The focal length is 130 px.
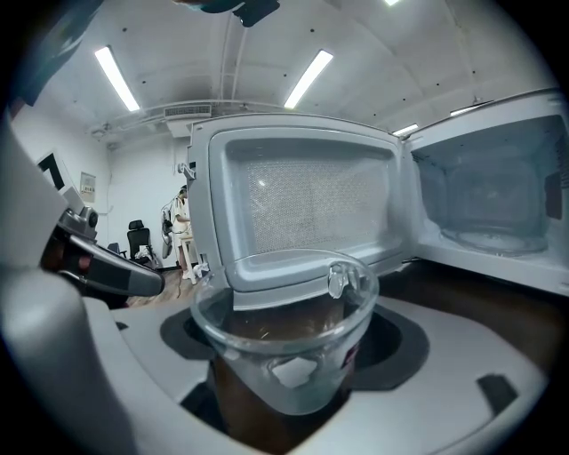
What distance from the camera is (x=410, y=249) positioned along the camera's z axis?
8.00 inches

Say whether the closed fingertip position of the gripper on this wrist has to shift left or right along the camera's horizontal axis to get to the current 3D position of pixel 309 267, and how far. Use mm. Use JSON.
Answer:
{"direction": "right", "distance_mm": 35}

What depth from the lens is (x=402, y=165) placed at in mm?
184

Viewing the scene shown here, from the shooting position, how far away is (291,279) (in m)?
0.159

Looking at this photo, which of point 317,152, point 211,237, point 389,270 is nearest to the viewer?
point 211,237

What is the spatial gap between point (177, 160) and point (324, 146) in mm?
3630

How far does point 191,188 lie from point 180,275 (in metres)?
2.881

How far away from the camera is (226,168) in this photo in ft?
0.451

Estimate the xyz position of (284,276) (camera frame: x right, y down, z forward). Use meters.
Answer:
(-0.004, 0.060, 0.158)

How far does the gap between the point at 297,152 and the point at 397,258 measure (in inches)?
9.46

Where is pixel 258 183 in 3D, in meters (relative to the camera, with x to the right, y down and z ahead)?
(-0.035, -0.052, 0.152)

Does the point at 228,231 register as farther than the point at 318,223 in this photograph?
No

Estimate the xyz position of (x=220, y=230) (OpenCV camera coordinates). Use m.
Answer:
(-0.075, 0.003, 0.139)

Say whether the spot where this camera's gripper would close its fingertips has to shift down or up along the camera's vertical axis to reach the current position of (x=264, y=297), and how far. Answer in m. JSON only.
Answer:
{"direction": "down", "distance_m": 0.033}

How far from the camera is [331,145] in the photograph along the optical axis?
0.160 metres

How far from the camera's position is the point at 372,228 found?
0.633ft

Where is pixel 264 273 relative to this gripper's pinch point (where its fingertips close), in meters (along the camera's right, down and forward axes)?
(-0.022, 0.003, 0.051)

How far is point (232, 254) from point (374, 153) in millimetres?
255

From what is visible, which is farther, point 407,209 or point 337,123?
point 407,209

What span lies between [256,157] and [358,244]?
0.613 ft

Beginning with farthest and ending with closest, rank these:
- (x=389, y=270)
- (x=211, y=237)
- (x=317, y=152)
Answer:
(x=389, y=270) > (x=317, y=152) > (x=211, y=237)

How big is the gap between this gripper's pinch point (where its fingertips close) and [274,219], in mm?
82

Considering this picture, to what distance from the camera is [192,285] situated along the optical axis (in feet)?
5.637

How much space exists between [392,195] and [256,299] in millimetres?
265

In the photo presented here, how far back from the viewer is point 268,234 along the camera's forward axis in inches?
6.29

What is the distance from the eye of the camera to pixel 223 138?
0.129m

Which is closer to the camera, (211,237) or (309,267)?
(211,237)
